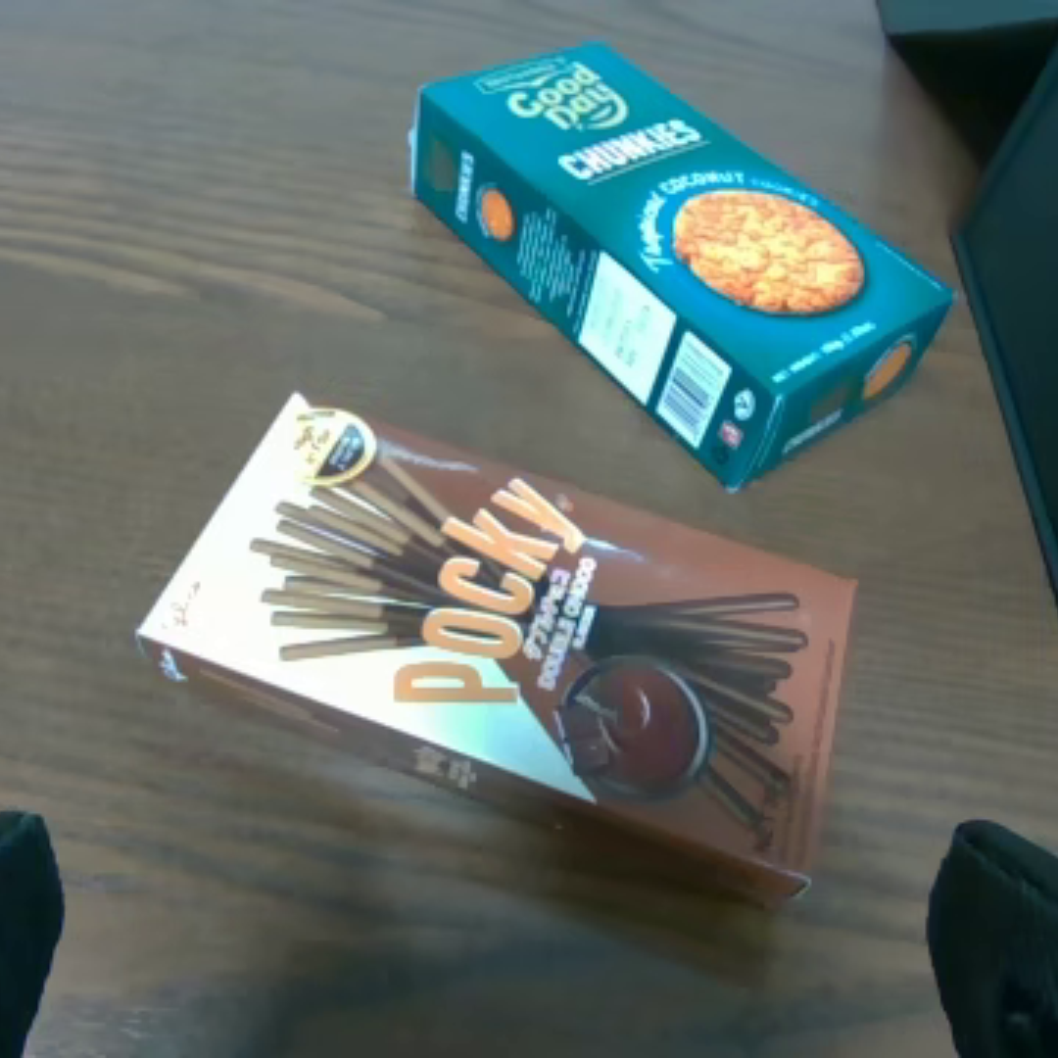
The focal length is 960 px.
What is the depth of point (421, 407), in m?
0.279
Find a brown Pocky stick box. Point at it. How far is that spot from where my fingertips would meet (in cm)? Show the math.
Where the fingertips would meet: pixel (479, 868), depth ≈ 9.5 cm
Brown Pocky stick box: pixel (536, 645), depth ≈ 20.7 cm
Forward = object depth − fingertip depth = 20.7 − 9.5 = 11.2 cm
Right of the fingertips ≈ 1.1 cm
Down from the fingertips ≈ -0.9 cm
Distance = √(forward² + right² + down²) = √(11.2² + 1.1² + (-0.9)²) = 11.3 cm
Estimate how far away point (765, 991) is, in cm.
19.2
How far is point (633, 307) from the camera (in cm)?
27.0
